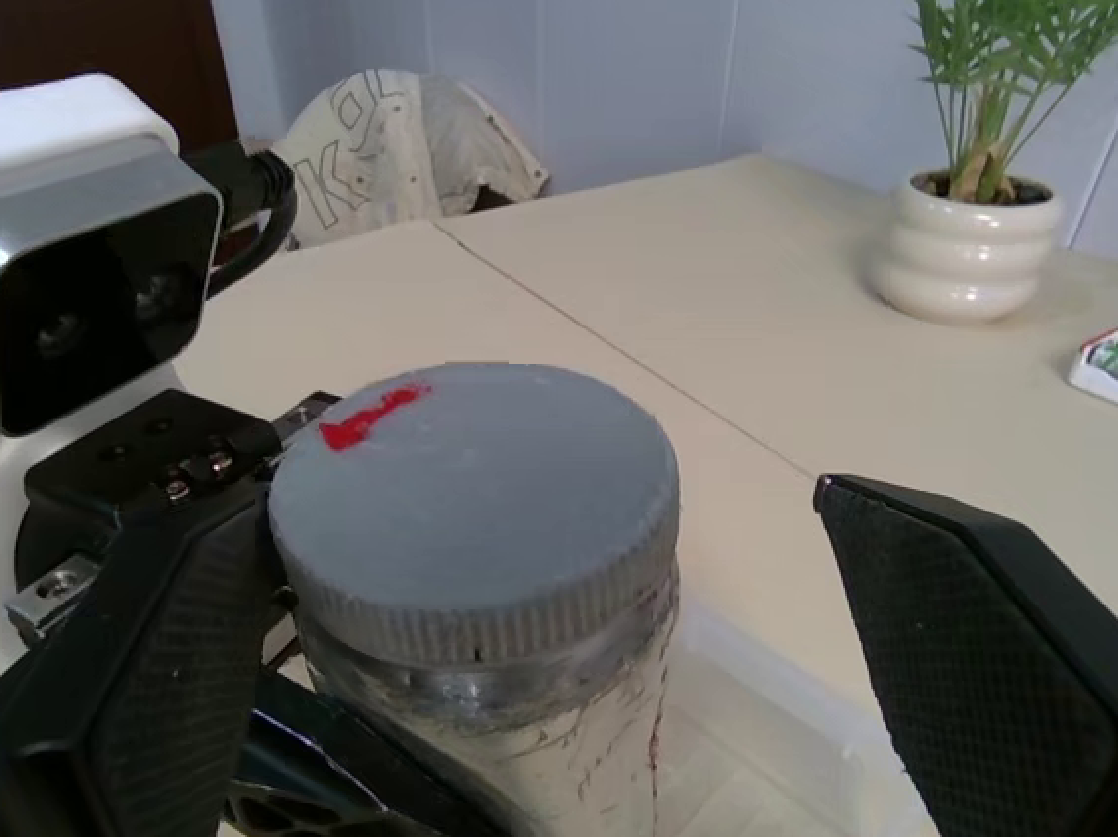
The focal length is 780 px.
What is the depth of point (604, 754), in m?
0.101
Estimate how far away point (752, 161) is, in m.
0.816
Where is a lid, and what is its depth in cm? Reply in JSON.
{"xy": [467, 507], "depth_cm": 9.1}
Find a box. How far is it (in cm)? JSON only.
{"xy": [766, 786], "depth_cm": 24.5}
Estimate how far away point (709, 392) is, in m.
0.449
